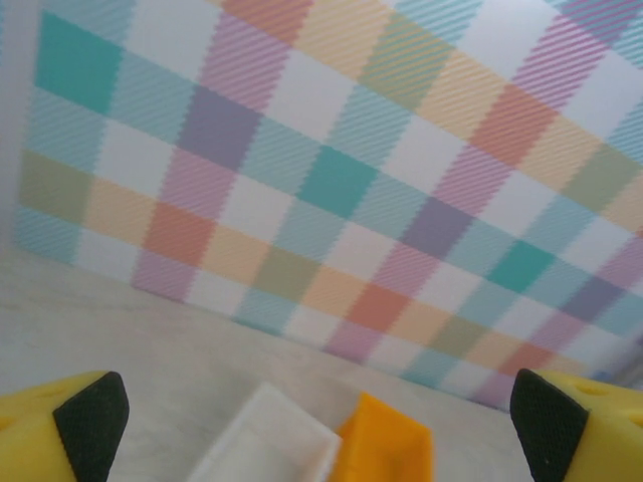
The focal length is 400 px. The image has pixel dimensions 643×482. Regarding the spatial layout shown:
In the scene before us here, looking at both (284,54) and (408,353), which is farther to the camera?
(408,353)

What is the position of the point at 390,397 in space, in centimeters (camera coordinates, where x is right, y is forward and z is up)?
(13.2, 69.4, -27.4)

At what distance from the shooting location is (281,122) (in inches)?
20.14

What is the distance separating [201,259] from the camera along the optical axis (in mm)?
611

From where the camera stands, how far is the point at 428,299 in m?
0.677

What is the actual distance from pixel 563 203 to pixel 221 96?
52.1 cm

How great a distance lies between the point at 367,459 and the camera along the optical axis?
563 mm

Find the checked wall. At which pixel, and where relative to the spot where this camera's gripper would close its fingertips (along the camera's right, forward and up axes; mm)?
(332, 181), offset (22, 465, 121)

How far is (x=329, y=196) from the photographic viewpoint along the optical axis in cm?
56.9

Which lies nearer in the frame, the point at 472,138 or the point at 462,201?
the point at 472,138

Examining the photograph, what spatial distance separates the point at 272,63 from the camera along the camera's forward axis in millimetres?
475

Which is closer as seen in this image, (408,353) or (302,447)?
(302,447)

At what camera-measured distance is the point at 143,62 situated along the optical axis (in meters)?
0.467

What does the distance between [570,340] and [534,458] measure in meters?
0.816

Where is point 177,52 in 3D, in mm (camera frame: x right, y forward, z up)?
(-164, 463, 225)

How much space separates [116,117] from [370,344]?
1.781ft

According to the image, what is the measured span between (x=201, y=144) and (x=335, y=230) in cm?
22.6

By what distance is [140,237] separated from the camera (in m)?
0.585
